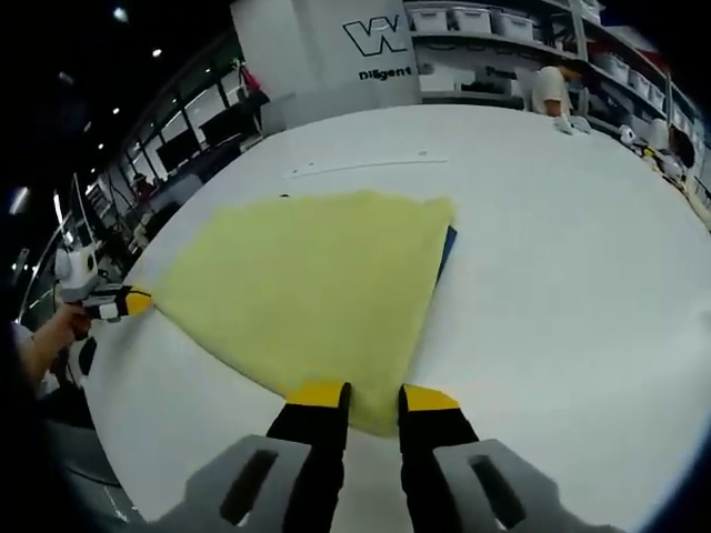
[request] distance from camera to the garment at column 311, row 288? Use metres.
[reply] 0.169 metres
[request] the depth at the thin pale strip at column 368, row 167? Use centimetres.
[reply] 33.6 centimetres
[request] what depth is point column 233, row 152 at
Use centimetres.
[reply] 178.3 centimetres
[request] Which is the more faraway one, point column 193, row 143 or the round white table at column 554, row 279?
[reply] Point column 193, row 143
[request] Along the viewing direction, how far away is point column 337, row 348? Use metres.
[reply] 0.135 metres
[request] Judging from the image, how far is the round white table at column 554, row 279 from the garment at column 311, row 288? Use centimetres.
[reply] 19.2 centimetres
